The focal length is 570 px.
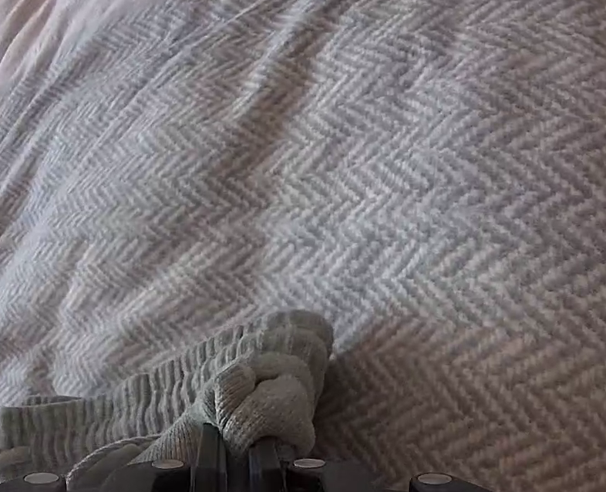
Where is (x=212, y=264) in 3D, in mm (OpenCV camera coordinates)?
(-36, 7, 228)

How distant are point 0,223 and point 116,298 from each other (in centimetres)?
14.5

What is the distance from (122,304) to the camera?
249 millimetres

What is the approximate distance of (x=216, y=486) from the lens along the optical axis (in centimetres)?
9.4

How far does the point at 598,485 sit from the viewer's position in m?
0.128

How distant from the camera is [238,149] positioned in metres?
0.243

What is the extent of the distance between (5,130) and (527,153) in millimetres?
342

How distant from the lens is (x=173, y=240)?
0.797 feet

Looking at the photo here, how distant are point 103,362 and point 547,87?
8.47 inches

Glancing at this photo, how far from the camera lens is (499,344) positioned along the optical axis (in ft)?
0.520

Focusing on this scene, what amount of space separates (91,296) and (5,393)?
96 millimetres

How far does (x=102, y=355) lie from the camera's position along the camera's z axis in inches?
9.80

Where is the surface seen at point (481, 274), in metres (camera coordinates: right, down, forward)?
(0.055, 0.008, 0.170)

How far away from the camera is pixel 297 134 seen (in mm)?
230

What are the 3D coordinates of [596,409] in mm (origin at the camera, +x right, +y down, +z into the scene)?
(80, 41, 135)

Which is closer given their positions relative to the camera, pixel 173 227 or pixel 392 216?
pixel 392 216

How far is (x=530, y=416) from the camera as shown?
0.479 ft

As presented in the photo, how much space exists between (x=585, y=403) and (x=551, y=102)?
0.094 metres

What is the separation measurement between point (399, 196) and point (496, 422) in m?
0.083
